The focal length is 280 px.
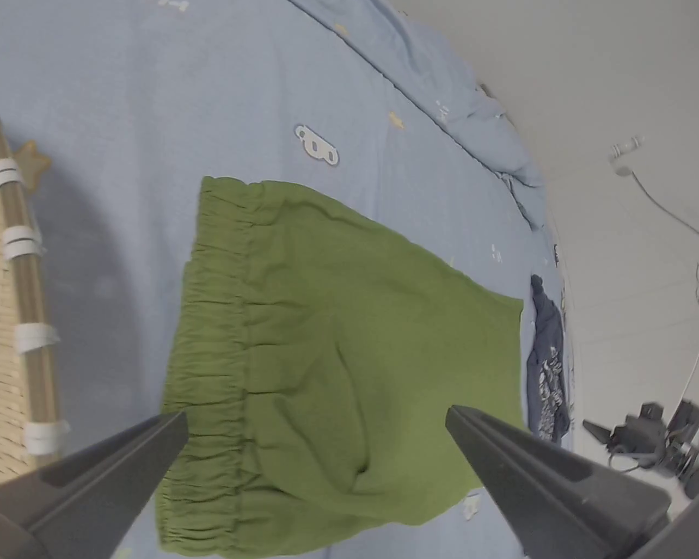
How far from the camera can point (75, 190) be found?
0.108 meters

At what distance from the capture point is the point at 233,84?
200 millimetres

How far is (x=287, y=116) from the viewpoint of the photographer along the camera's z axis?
23.3 centimetres

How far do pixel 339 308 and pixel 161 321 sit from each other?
0.110 metres

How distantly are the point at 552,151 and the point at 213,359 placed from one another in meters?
1.762

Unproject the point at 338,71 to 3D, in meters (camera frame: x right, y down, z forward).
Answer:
(-0.007, -0.272, 0.317)

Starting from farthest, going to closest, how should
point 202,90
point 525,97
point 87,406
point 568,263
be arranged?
point 525,97, point 568,263, point 202,90, point 87,406

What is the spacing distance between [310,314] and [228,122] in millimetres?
161

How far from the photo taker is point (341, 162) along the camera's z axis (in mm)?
266

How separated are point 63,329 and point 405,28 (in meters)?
0.626

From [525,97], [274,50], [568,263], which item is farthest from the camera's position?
[525,97]

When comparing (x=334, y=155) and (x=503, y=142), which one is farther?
(x=503, y=142)

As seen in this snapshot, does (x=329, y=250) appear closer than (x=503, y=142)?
Yes

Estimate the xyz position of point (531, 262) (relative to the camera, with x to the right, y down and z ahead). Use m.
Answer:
(0.503, -0.045, 0.711)

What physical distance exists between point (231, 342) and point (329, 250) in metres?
0.091

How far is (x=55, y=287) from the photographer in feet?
0.310

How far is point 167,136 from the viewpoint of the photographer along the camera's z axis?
0.153 m

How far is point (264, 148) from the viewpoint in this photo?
0.206m

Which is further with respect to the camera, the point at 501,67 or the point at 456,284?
the point at 501,67

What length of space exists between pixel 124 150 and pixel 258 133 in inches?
4.19

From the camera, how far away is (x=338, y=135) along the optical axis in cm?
27.5

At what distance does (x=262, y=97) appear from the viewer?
0.219 metres

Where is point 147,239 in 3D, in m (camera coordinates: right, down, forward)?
(-0.113, -0.023, 0.134)
